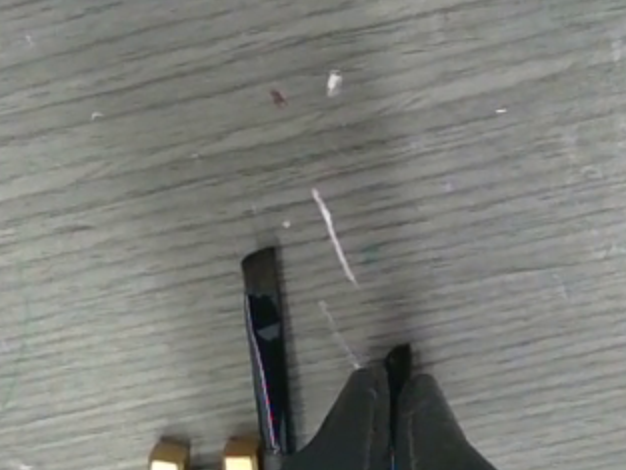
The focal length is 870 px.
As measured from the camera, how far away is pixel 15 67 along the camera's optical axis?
0.141 metres

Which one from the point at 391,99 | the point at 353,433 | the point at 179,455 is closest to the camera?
the point at 353,433

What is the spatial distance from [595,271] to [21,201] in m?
0.095

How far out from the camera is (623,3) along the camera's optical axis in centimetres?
12.8

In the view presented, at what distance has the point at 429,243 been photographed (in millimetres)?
142

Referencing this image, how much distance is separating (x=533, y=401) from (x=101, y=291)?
0.253 feet

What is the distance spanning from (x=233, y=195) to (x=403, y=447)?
56 mm

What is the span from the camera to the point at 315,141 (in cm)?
13.9

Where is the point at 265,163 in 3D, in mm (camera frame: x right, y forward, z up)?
(-7, 141, 11)

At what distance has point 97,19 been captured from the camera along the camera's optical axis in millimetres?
138

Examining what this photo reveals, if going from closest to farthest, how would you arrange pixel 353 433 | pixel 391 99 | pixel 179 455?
pixel 353 433 < pixel 391 99 < pixel 179 455

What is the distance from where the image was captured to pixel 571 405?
148mm

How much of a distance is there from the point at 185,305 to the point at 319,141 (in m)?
0.037

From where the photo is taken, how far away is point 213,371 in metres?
0.154

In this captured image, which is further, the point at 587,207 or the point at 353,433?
the point at 587,207

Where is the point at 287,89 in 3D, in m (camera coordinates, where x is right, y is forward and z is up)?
(-0.004, 0.138, 0.023)

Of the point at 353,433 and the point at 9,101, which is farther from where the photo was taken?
the point at 9,101

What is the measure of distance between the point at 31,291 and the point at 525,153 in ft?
0.282

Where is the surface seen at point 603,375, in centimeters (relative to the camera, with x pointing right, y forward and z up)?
(5.1, 14.6, -2.4)

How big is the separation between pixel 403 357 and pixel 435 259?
0.72 inches

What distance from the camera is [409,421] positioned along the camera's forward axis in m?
0.114

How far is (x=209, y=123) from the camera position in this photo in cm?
14.0
